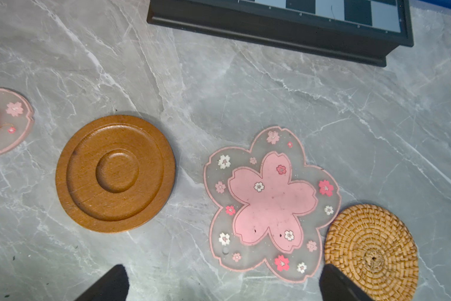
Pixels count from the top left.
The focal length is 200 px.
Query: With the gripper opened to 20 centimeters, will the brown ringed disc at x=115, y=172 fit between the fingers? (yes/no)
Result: yes
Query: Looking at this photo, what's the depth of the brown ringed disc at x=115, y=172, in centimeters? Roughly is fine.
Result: 20 centimeters
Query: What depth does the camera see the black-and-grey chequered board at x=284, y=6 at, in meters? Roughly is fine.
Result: 0.22 meters
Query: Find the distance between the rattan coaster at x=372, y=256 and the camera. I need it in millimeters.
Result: 215 millimeters
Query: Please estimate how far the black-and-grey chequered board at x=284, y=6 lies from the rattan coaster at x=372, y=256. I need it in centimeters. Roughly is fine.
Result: 27 centimeters
